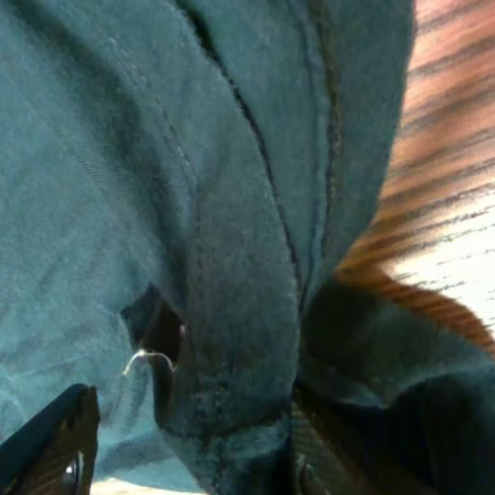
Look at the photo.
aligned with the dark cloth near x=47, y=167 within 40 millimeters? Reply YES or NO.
NO.
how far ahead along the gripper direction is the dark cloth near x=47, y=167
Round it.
The dark cloth near x=47, y=167 is 4 centimeters ahead.
